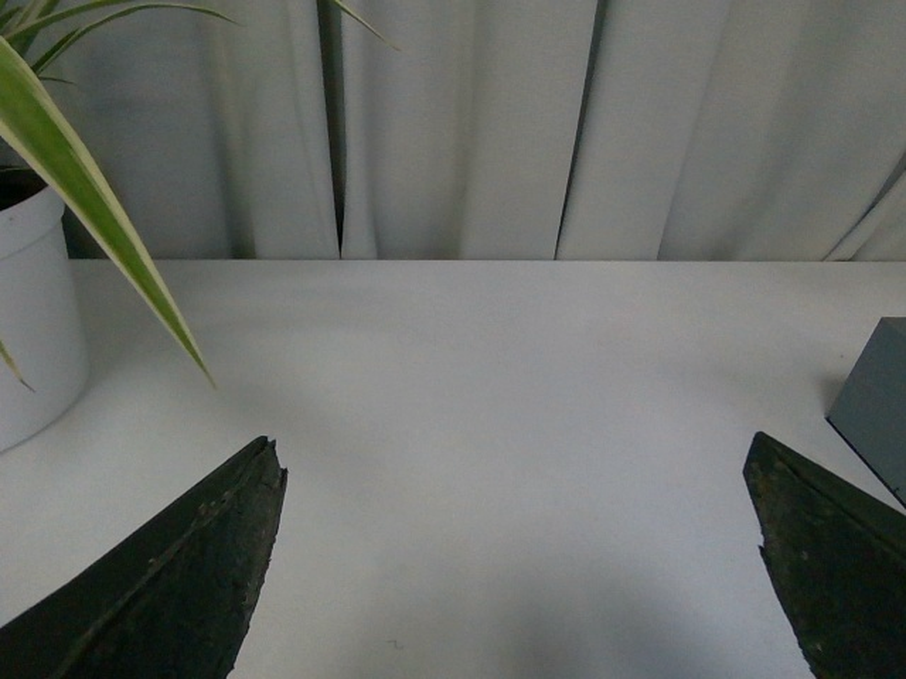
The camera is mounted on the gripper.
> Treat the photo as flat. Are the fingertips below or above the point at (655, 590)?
The fingertips appear above the point at (655, 590) in the photo.
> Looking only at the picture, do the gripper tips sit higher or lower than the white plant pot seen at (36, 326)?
The gripper tips are lower in the picture.
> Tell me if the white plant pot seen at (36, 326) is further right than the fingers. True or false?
False.
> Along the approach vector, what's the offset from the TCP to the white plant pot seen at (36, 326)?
Estimated 7.6 inches.
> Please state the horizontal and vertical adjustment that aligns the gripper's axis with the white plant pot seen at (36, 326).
You'd move 9.3 inches to the left and 3.0 inches down.
